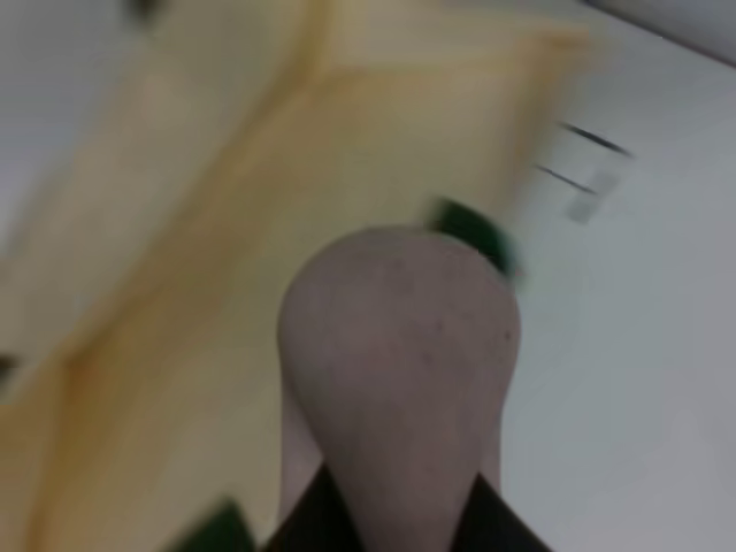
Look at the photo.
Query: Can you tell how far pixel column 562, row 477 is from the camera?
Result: About 336 mm.
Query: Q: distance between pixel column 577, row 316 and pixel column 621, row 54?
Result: Close to 149 mm.
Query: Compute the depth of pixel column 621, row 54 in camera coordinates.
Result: It's 384 mm away.
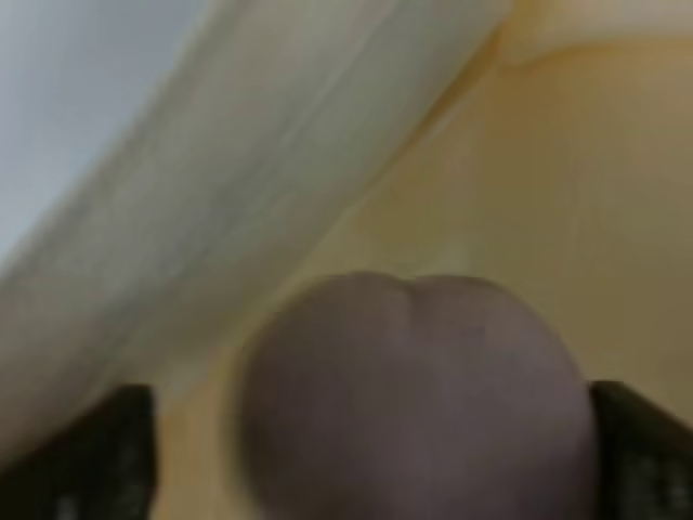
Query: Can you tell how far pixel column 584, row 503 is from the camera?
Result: About 108 mm.
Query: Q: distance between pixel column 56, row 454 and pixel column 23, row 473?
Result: Close to 5 mm.
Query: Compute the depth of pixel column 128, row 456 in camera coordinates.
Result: It's 104 mm away.
